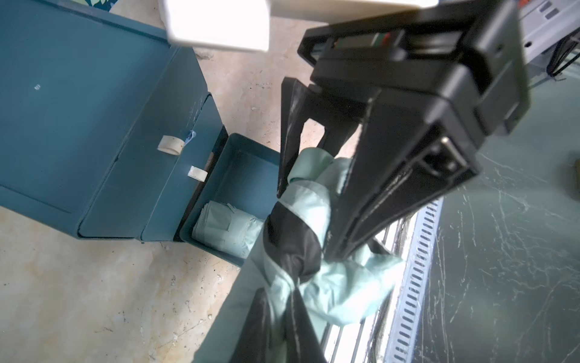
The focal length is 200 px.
**Question:** How far is the surface at [414, 149] from the surface at [375, 54]? In centimetres, please.
**Answer:** The distance from the surface at [414, 149] to the surface at [375, 54] is 4.5 centimetres.

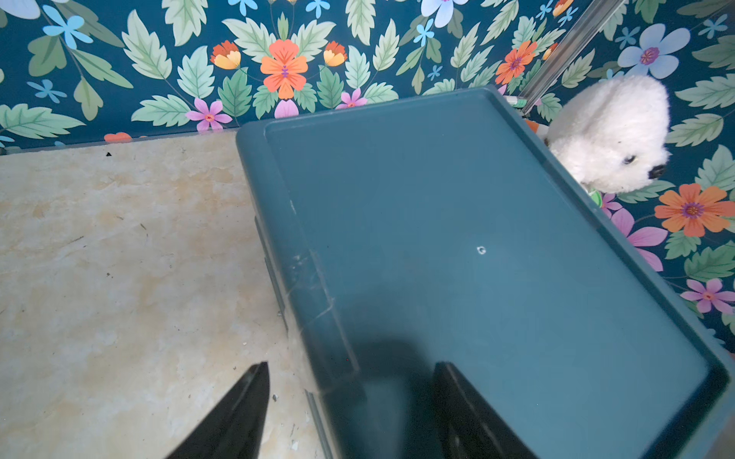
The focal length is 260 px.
**Question:** How far is the surface at [316, 357] from the surface at [286, 391]? In centimetres, please.
**Answer:** The distance from the surface at [316, 357] to the surface at [286, 391] is 22.3 centimetres.

